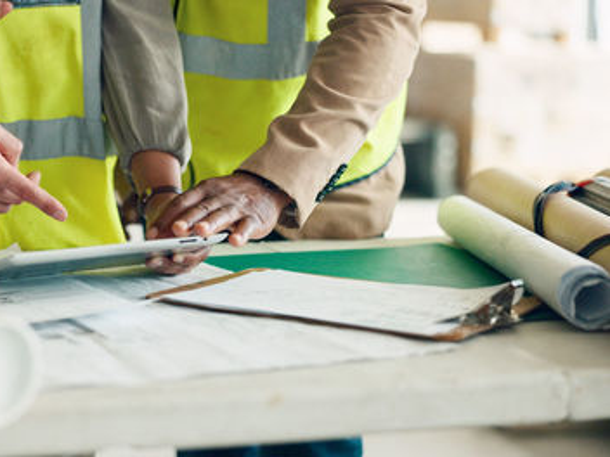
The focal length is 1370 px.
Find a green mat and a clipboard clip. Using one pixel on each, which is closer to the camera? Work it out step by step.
Green mat: pixel (380, 263), depth ≈ 130.9 cm
Clipboard clip: pixel (498, 307), depth ≈ 108.8 cm
Compare the depths: 108.8 < 130.9
Closer to the camera: clipboard clip
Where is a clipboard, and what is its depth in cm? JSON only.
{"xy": [465, 324], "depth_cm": 106.0}
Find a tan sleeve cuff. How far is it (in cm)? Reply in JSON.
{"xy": [293, 179], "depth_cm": 130.1}
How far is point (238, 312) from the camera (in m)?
1.093
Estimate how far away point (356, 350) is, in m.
1.004
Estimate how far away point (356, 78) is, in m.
1.371
